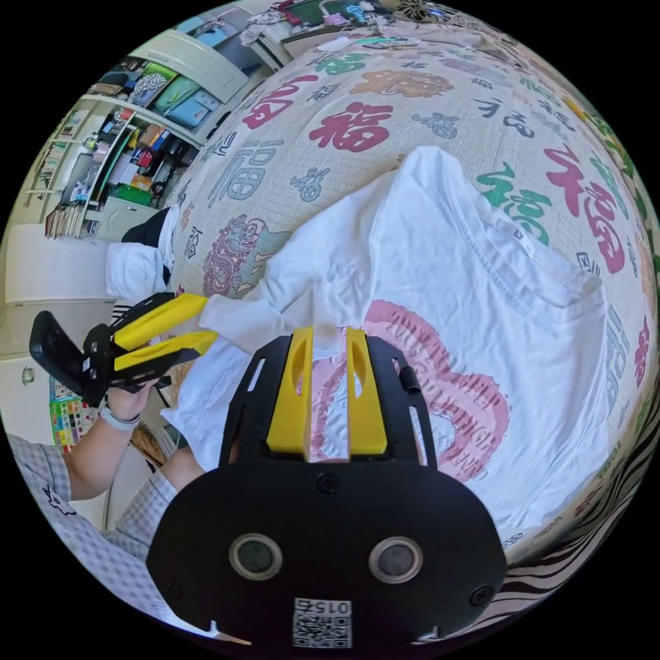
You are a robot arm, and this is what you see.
I need the actual distance from the spot at pixel <287, 227> to the spot at pixel <171, 284>, not the on-screen one.
Straight line: 0.363 m.

Roughly how much farther back than the spot at pixel <333, 395> is the spot at pixel <171, 284>?
Something like 0.156 m.

How far apart are the spot at pixel <316, 390> and the spot at pixel <333, 395> in real space, point to point?
Just about 0.022 m.

Which is at less depth: the spot at pixel <287, 227> or the spot at pixel <425, 391>?
It looks like the spot at pixel <425, 391> is nearer.

Which is further into the scene, the spot at pixel <316, 390> or the spot at pixel <194, 391>?
The more distant is the spot at pixel <194, 391>.

How far off is the spot at pixel <474, 199> from whoever took this picture?
Its depth is about 0.152 m.

